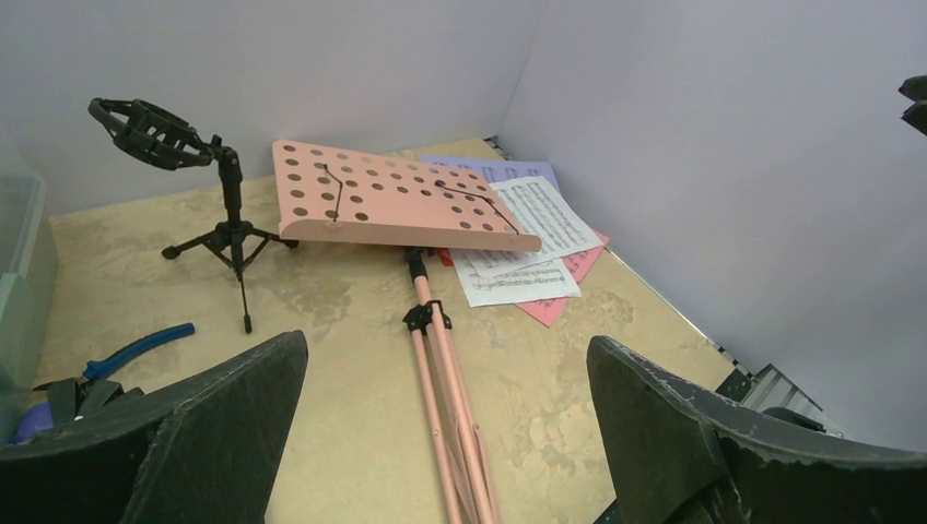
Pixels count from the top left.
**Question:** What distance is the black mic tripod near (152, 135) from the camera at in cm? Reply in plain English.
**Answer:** Estimated at 39.2 cm.

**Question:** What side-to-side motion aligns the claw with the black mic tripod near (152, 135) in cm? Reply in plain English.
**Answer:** Probably 25.9 cm left.

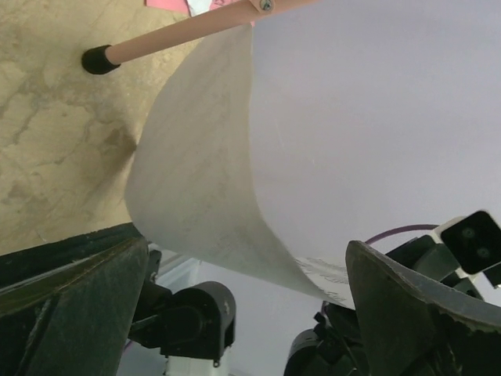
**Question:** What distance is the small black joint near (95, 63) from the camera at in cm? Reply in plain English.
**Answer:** Estimated at 25.5 cm.

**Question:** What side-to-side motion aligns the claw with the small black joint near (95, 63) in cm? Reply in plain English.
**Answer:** Probably 12.0 cm left.

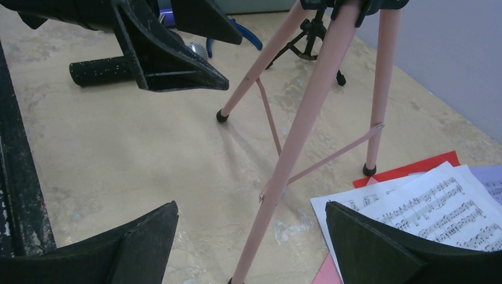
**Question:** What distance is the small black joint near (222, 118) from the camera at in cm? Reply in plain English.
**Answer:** Estimated at 43.0 cm.

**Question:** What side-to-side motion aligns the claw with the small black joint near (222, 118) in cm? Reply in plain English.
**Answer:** Probably 5.0 cm left.

